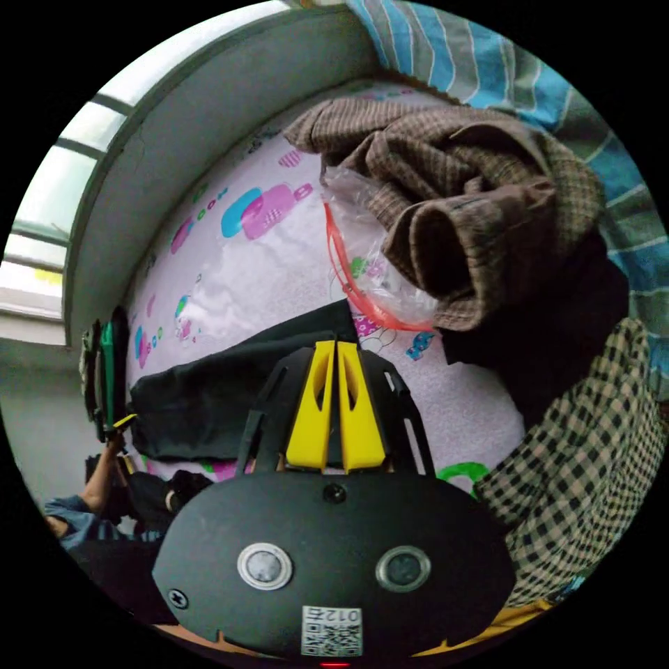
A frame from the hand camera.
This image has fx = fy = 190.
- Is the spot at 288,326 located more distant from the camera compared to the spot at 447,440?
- Yes.
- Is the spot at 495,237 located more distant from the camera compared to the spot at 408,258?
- No.
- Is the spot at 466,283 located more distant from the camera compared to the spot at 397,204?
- No.
